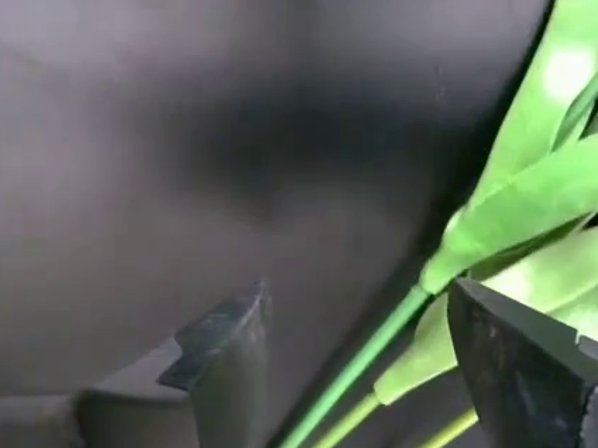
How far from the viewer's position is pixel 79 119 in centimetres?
12.0

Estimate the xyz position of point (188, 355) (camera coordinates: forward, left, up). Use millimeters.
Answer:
(68, 16, -19)

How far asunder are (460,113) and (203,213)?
7.5cm

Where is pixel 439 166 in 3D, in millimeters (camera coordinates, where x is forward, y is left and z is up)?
(124, -39, 16)

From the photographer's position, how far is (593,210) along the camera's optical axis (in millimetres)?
104

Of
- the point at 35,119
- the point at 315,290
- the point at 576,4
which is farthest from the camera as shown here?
the point at 315,290

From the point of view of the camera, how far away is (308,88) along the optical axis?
11.5 centimetres

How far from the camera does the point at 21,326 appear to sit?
15.1cm

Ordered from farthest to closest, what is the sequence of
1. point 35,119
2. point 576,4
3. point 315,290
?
point 315,290
point 35,119
point 576,4

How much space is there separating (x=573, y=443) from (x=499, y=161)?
0.07 metres

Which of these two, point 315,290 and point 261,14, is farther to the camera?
point 315,290

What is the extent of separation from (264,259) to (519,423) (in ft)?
0.27

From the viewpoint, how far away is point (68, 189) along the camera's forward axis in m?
0.13

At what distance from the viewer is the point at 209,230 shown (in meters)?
0.13

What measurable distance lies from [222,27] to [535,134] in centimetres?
8.0

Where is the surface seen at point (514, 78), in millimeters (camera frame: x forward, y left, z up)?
(112, -54, 37)

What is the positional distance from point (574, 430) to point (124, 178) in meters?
0.12

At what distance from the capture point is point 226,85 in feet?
0.38

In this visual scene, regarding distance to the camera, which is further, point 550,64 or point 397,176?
point 397,176

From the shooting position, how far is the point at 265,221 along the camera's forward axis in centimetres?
13.3

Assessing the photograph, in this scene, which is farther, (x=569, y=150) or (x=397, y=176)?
(x=397, y=176)

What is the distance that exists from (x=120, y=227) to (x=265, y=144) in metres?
0.05

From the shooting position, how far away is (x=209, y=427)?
0.06m
